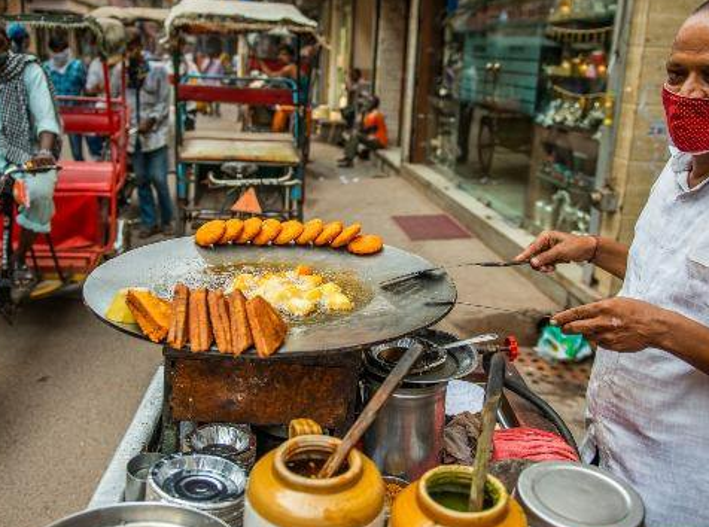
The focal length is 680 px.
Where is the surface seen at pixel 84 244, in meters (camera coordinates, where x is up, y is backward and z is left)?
(0.17, -6.10, 2.37)

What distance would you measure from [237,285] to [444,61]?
9.30 meters

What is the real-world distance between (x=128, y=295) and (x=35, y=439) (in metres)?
2.56

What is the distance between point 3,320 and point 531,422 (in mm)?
4810

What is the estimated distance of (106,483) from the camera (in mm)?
2343

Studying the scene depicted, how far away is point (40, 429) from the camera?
4.33m

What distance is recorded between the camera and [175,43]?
26.0 ft

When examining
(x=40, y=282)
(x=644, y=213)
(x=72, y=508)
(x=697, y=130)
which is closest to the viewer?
(x=697, y=130)

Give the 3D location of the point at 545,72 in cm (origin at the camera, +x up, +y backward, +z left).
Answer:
(210, -723, -210)

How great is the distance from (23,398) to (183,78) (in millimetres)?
5290

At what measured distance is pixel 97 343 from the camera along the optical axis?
560 centimetres

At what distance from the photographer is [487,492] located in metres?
1.43

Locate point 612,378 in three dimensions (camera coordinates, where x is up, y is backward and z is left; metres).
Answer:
(-0.35, -2.03, -0.79)

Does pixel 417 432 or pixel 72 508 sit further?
pixel 72 508

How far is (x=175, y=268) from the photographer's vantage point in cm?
285

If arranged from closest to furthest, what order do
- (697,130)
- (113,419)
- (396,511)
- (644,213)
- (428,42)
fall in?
1. (396,511)
2. (697,130)
3. (644,213)
4. (113,419)
5. (428,42)

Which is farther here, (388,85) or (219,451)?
(388,85)

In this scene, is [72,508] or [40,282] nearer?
[72,508]

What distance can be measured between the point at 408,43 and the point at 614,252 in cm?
1036

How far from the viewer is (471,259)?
24.9 ft

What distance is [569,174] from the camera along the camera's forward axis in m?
6.72

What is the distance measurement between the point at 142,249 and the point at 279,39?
1529cm

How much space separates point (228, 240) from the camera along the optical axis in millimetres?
3196
